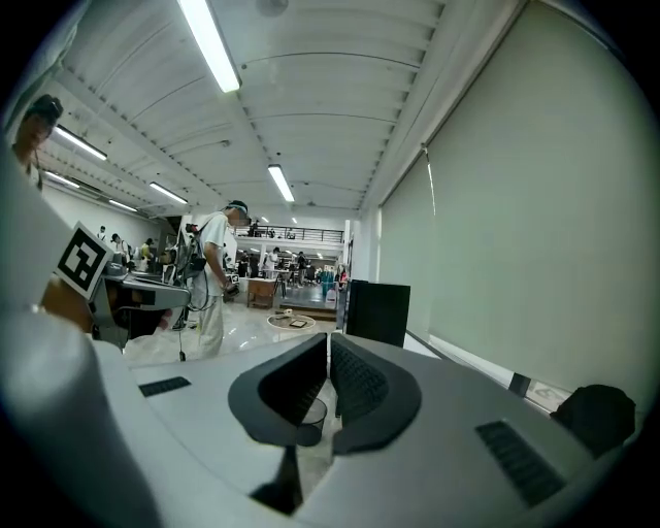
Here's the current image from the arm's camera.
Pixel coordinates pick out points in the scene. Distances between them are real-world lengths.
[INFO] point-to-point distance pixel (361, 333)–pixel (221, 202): 16 feet
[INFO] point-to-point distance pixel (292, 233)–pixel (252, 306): 7 feet
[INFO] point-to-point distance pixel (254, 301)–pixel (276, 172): 10 feet
